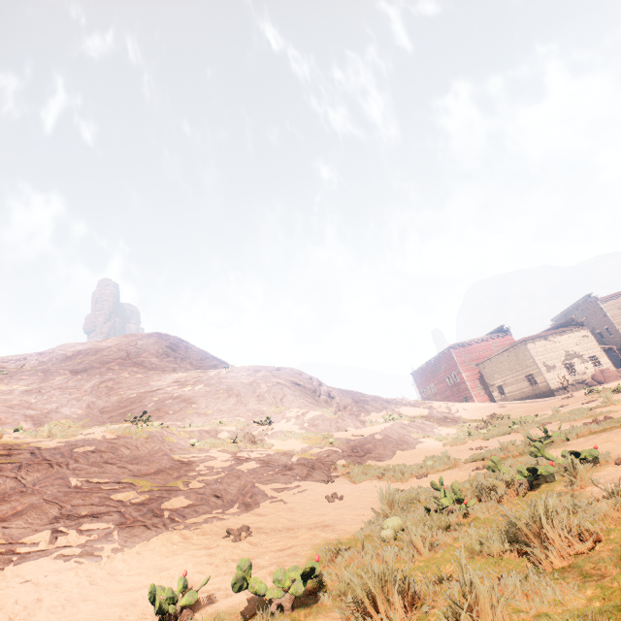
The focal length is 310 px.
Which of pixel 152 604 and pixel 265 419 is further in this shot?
pixel 265 419

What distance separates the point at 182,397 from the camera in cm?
2017

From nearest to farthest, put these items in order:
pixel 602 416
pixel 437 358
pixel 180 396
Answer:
pixel 602 416 → pixel 180 396 → pixel 437 358

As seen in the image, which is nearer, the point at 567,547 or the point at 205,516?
the point at 567,547

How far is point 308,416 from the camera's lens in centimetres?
1731

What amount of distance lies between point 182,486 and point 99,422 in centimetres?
1284

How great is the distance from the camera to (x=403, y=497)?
598 cm

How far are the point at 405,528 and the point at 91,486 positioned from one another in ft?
22.5

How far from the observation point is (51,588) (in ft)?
13.4

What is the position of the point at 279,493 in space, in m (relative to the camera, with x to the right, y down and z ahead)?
(-0.81, 4.87, 8.27)

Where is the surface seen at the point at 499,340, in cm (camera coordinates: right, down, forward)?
(3180, 499, 5231)

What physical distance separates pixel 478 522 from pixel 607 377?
44.3 m

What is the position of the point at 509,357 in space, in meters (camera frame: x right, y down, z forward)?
(26.91, 6.35, 41.91)

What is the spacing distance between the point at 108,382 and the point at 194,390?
715 centimetres

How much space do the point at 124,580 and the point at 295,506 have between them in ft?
13.1

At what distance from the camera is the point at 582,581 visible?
2092 millimetres

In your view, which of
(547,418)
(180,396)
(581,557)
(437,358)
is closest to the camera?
(581,557)

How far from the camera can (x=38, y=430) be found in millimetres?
15398

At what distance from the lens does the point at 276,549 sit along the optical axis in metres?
4.76

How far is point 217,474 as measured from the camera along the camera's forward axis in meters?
8.76

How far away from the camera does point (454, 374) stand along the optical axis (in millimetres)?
50906

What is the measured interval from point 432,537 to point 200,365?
35610 mm

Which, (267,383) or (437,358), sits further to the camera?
(437,358)
